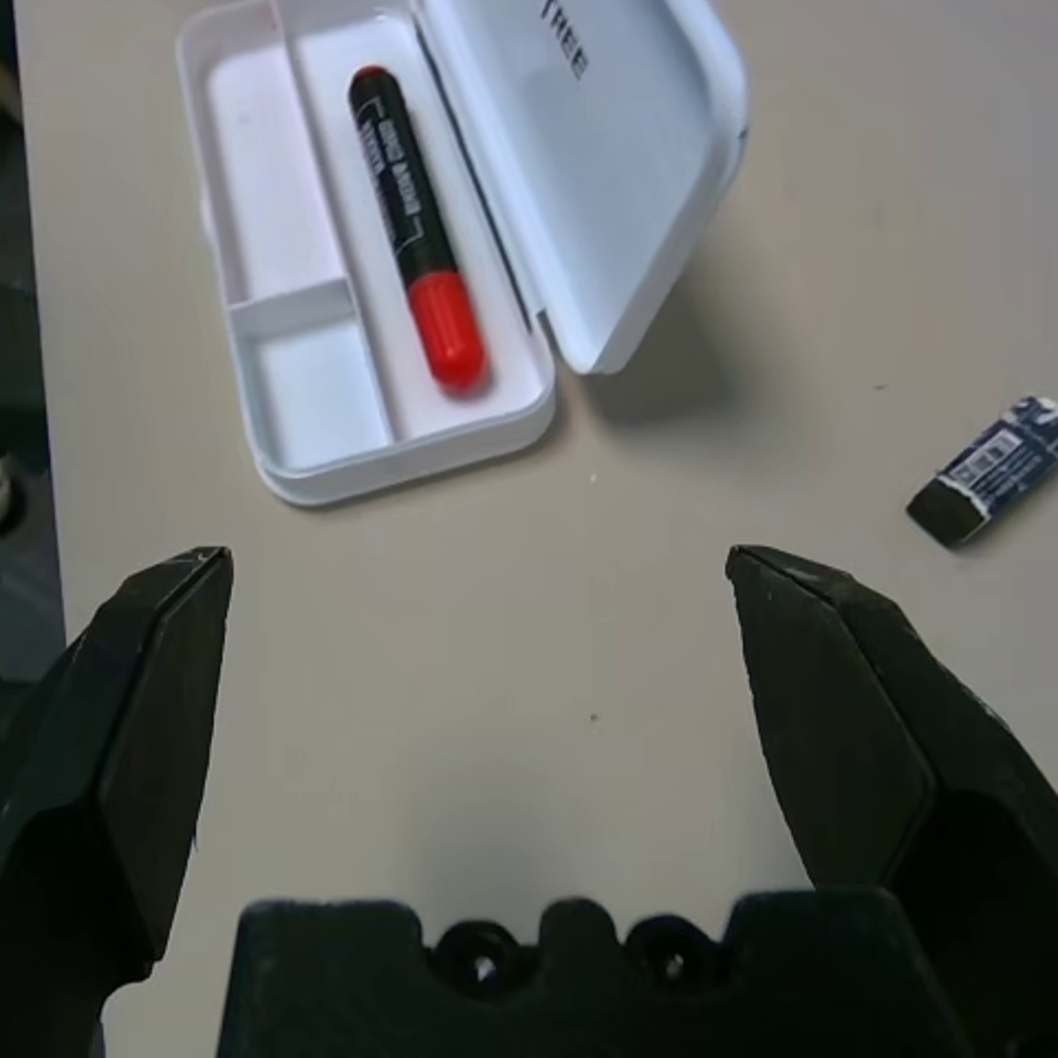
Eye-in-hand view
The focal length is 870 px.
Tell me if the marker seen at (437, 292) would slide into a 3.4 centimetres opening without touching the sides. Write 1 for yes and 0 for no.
1
